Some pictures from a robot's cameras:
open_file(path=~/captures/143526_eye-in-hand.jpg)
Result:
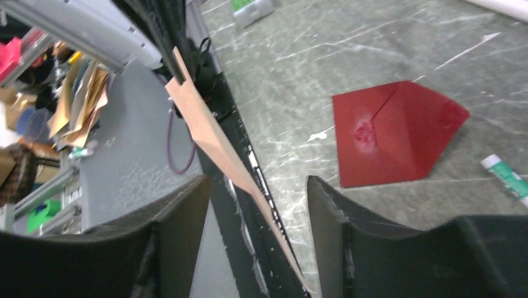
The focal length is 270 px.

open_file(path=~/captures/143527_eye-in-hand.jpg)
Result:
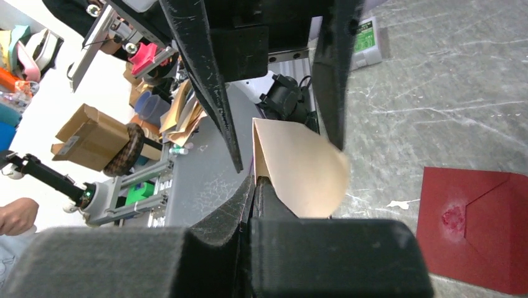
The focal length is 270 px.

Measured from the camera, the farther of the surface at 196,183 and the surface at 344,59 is the surface at 196,183.
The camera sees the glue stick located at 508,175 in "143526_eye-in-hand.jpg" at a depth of 13.2 inches.
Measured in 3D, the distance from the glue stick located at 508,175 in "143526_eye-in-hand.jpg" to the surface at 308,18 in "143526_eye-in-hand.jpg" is 17.1 inches.
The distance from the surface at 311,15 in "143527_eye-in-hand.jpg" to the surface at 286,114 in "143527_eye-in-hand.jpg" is 14.9 inches.
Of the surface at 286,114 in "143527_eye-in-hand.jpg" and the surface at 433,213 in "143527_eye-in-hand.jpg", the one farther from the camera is the surface at 286,114 in "143527_eye-in-hand.jpg".
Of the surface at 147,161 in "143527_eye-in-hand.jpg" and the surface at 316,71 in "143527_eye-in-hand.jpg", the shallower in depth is the surface at 316,71 in "143527_eye-in-hand.jpg".
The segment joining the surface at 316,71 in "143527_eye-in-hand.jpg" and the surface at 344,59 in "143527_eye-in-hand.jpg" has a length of 1.4 inches.
